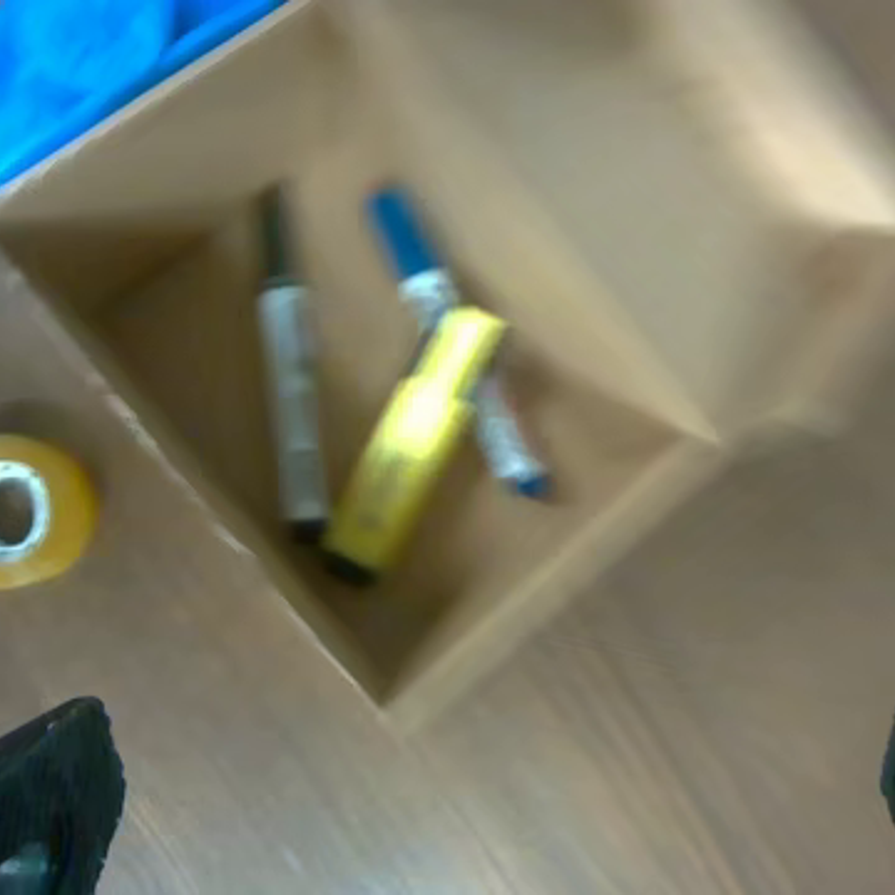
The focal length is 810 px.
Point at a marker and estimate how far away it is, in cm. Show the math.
Position in the image: (282, 302)
Edges: (270, 191), (310, 541)
Span in the image = √((310 - 270)² + (541 - 191)²) = 352 px
Physical span ≈ 14.8 cm
Distance = focal length · physical span / span in the image = 810 · 14.8 / 352 = 34.1 cm
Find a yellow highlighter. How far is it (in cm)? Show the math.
Position in the image: (426, 418)
Edges: (341, 576), (484, 311)
Span in the image = √((484 - 341)² + (576 - 311)²) = 301 px
Physical span ≈ 12.1 cm
Distance = focal length · physical span / span in the image = 810 · 12.1 / 301 = 32.6 cm
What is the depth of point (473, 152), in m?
0.265
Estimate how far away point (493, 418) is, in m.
0.343
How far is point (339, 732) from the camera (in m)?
0.329
